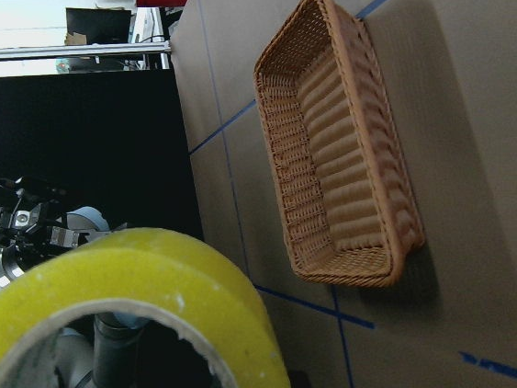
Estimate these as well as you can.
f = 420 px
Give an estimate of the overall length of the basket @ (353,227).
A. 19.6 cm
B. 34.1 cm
B. 34.1 cm
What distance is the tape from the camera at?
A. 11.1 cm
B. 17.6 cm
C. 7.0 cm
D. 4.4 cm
A. 11.1 cm
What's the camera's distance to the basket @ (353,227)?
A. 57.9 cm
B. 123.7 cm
A. 57.9 cm
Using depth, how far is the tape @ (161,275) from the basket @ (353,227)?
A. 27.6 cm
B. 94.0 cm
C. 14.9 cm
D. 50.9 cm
D. 50.9 cm
